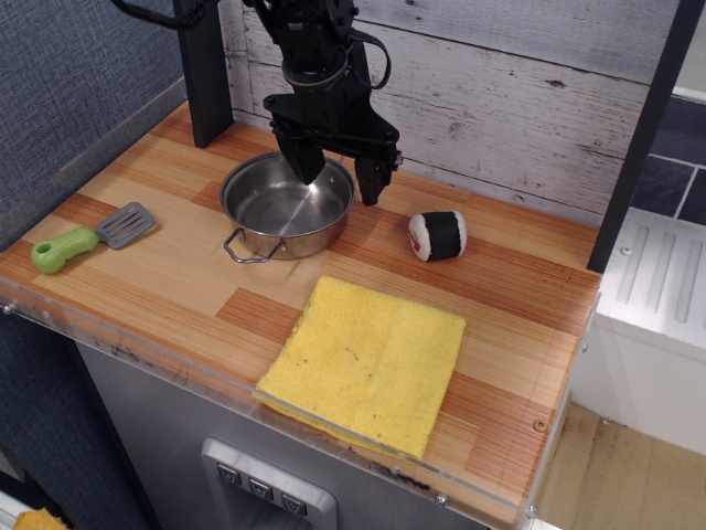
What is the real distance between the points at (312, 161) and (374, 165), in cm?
7.7
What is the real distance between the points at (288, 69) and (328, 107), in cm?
3.3
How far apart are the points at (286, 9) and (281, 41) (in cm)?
1.8
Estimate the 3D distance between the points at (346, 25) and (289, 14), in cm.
3.4
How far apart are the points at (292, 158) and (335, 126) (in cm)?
6.0
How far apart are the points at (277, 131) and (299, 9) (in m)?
0.101
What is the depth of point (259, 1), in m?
0.365
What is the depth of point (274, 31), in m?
0.388
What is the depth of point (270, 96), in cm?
45.8
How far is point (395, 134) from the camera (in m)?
0.419
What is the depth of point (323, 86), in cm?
39.3
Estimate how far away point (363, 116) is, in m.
0.432
